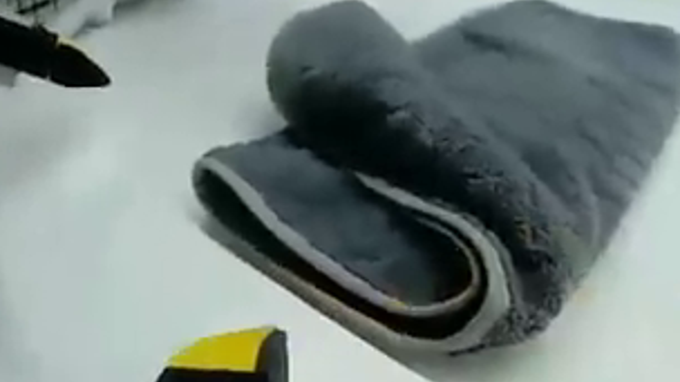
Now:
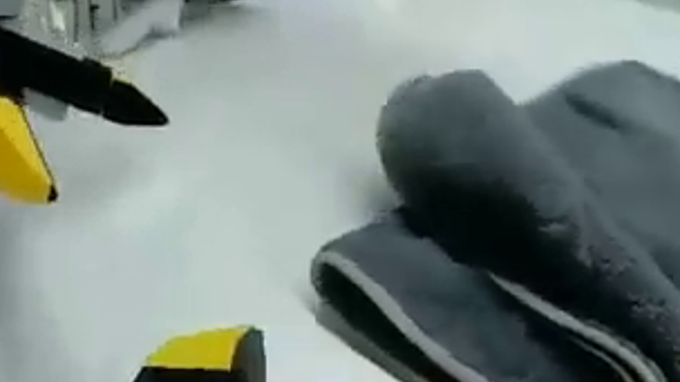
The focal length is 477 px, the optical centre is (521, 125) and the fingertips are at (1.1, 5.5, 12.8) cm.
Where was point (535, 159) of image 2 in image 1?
[395, 64]
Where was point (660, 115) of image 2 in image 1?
[555, 40]
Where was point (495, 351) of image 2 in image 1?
[350, 238]
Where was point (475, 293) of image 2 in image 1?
[342, 192]
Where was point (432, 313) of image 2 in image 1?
[295, 207]
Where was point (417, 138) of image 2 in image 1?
[293, 59]
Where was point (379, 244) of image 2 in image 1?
[258, 154]
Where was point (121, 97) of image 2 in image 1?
[66, 60]
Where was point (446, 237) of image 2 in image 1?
[321, 147]
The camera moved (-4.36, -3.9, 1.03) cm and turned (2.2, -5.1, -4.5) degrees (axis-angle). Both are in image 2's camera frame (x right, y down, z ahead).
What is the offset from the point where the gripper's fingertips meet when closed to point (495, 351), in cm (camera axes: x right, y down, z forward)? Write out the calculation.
Match in image 1: (350, 238)
Lens distortion: too large to triangulate
Estimated depth ≈ 16.2 cm
Right of the camera ≈ -1.0 cm
Down from the camera ≈ 8.4 cm
From the fingertips = (right, down, depth) − fingertips = (-1.0, 8.4, 16.2) − (1.1, 5.5, 12.8) = (-2.1, 2.9, 3.4) cm
Between the fingers? no
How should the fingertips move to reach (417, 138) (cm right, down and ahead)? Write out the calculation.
Match in image 1: (293, 59)
Lens distortion: too large to triangulate
Estimated depth ≈ 22.4 cm
Right of the camera = (x − centre x) × depth ÷ focal length = (417 − 521) × 22.4 ÷ 477 = -4.9 cm
Down from the camera = (y − centre y) × depth ÷ focal length = (138 − 125) × 22.4 ÷ 477 = 0.6 cm
From the fingertips = (right, down, depth) − fingertips = (-4.9, 0.6, 22.4) − (1.1, 5.5, 12.8) = (-6.0, -4.9, 9.6) cm
Between the fingers? no
